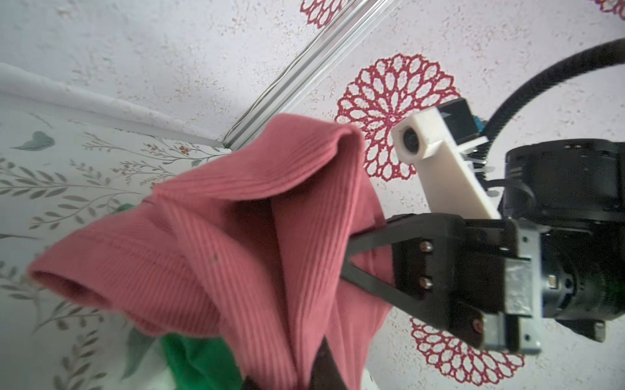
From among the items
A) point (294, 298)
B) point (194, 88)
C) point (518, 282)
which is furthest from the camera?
point (194, 88)

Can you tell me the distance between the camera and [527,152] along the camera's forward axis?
6.61 inches

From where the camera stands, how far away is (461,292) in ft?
0.435

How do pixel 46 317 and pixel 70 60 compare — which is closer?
pixel 46 317

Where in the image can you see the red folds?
(270,219)

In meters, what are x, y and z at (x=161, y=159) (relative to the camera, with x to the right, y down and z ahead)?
(-0.163, -0.039, 0.270)

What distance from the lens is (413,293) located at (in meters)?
0.141

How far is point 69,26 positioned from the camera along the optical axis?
0.190 metres

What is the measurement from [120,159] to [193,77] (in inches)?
6.03

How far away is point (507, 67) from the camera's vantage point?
1.095ft

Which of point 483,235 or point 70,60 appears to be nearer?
point 483,235

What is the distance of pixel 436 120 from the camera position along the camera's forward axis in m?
0.152

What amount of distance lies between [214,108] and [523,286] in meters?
0.421

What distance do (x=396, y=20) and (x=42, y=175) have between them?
0.502 meters

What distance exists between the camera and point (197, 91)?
1.098ft

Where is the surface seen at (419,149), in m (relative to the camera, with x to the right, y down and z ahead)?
(0.093, -0.031, 0.161)

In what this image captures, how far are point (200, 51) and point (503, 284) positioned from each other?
360mm

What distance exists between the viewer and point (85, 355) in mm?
128
